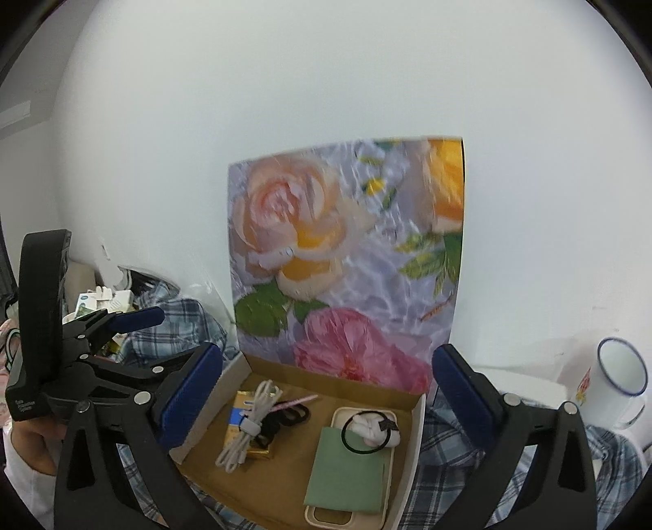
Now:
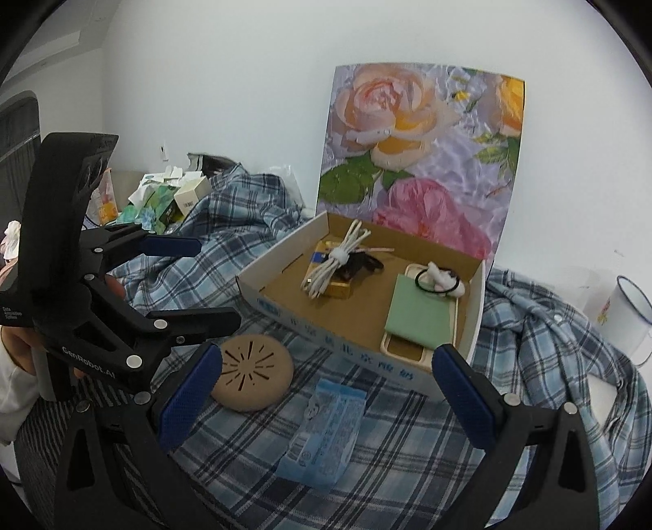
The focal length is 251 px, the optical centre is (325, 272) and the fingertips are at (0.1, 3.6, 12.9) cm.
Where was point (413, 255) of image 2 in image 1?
[342, 393]
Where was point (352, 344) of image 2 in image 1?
[274, 519]
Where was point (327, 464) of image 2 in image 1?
out of view
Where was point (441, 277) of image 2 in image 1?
[369, 433]
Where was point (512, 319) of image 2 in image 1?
[461, 454]
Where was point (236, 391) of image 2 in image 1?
out of view
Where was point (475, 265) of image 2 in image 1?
[413, 400]
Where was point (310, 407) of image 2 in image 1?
out of view
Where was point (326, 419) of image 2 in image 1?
out of view
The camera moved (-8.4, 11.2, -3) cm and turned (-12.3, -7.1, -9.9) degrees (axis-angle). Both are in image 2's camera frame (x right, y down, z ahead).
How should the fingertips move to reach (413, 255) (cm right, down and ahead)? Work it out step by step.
In image 1: (342, 393)
Lens distortion: too large to triangulate
Depth ≈ 32.6 cm
Right of the camera ≈ 12.0 cm
Down from the camera ≈ -2.2 cm
Offset = (right, down, depth) - fingertips = (12.0, -2.2, 32.6) - (0.1, 3.6, 12.9) = (11.9, -5.8, 19.7) cm
Is that point where the fingertips would close? no
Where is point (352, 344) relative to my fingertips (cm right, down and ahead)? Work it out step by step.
In image 1: (274, 519)
Lens distortion: too large to triangulate
Depth ≈ 19.5 cm
Right of the camera ≈ 2.2 cm
Down from the camera ≈ 5.8 cm
Offset = (right, down, depth) - fingertips = (2.2, 5.8, 19.5) - (0.1, 3.6, 12.9) = (2.1, 2.2, 6.6) cm
Is that point where the fingertips would close? no
